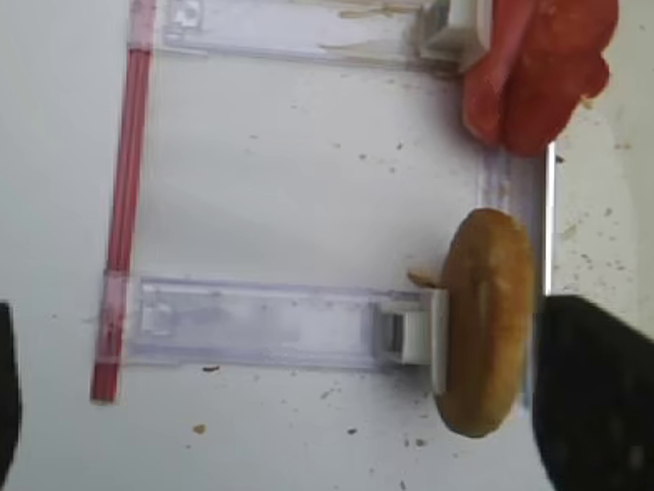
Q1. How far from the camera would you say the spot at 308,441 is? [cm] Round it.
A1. The camera is 37 centimeters from the spot at 308,441.

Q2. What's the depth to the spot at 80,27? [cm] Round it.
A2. Somewhere near 36 centimeters.

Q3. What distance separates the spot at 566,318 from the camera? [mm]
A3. The spot at 566,318 sits about 112 millimeters away.

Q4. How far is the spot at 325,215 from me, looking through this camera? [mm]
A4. Depth: 370 millimeters.

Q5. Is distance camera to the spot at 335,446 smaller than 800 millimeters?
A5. yep

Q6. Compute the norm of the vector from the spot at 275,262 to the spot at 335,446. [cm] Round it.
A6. It comes to 8 centimeters.

